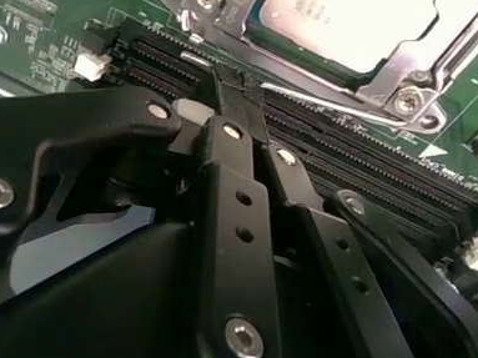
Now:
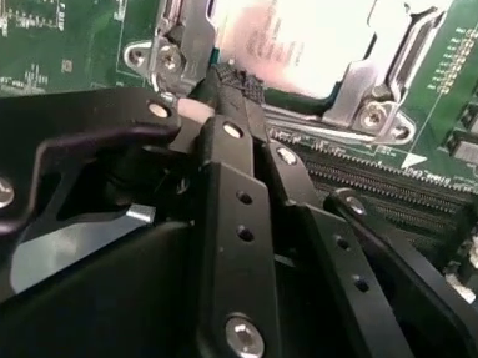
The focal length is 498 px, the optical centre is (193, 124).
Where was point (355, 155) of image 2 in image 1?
[375, 135]
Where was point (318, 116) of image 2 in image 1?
[352, 90]
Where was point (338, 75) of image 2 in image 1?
[386, 52]
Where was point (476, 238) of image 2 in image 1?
[475, 239]
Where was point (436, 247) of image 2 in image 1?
[430, 239]
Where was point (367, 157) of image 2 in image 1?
[387, 140]
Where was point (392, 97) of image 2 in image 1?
[433, 85]
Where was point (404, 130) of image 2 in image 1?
[433, 120]
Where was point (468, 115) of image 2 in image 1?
out of view
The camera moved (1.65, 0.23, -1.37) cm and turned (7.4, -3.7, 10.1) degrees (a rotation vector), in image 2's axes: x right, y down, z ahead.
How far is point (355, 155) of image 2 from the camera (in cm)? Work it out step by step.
In image 1: (375, 135)
Lens distortion: small
With the camera's turn undone = (375, 135) rotated by (-7.4, 3.7, -10.1) degrees = (419, 164)
Parallax in x = 419 - 355 = 64 px
Pixels from centre = 419 - 193 = 226 px
Depth = (focal length · move right - pixels from centre · move ahead) / parallax = (498 · 1.65 - 226 · (-1.37)) / 64 = (821.7 - (-309.62)) / 64 = 1131.32 / 64 = 17.7 cm
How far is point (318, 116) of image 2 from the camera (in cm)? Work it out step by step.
In image 1: (352, 90)
Lens distortion: small
With the camera's turn undone = (352, 90) rotated by (-7.4, 3.7, -10.1) degrees = (384, 123)
Parallax in x = 384 - 318 = 66 px
Pixels from centre = 384 - 193 = 191 px
Depth = (focal length · move right - pixels from centre · move ahead) / parallax = (498 · 1.65 - 191 · (-1.37)) / 66 = (821.7 - (-261.67)) / 66 = 1083.37 / 66 = 16.4 cm
